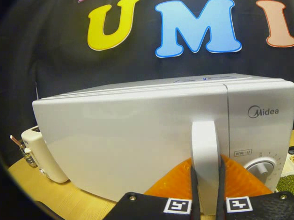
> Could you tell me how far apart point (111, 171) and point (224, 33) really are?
Straight-line distance, point (111, 171) to point (224, 33): 62.5cm.
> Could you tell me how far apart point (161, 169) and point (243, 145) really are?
Straight-line distance, point (161, 169) to point (243, 145): 9.5cm.
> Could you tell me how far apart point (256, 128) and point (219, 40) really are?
Straight-line distance, point (256, 128) to point (219, 40): 53.0cm.
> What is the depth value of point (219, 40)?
Point (219, 40) sits 48.9cm from the camera.
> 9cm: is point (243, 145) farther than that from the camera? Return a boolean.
True
